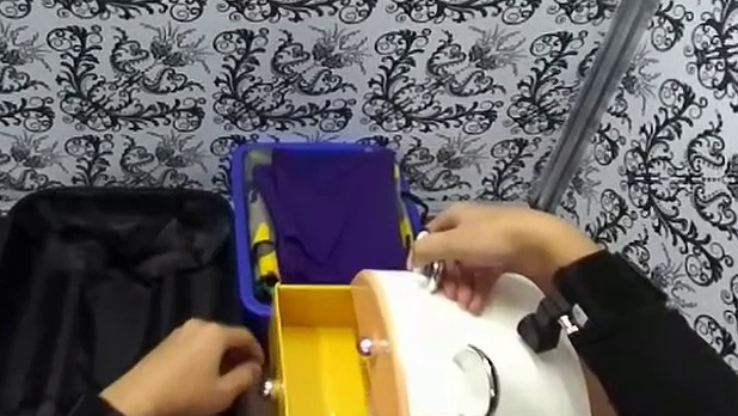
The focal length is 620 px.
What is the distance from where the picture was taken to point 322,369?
0.738 m

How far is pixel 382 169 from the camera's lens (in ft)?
3.376

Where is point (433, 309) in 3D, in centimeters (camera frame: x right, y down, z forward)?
(5.7, 9.5, 63.2)

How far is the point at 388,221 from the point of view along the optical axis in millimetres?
973

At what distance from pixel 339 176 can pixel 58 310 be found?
45.2 centimetres

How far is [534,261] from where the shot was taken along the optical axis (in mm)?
609

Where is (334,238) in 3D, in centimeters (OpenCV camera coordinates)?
(-5.0, 4.3, 90.8)

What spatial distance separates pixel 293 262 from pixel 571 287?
359 mm

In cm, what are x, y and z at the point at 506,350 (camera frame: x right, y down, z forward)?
(11.8, 12.6, 61.5)

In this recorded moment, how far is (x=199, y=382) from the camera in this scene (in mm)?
570

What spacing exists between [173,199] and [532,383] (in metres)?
0.545

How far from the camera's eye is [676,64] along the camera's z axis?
931 millimetres

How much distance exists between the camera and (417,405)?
0.578m

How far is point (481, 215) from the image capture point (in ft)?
2.043

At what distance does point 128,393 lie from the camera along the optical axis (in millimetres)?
535
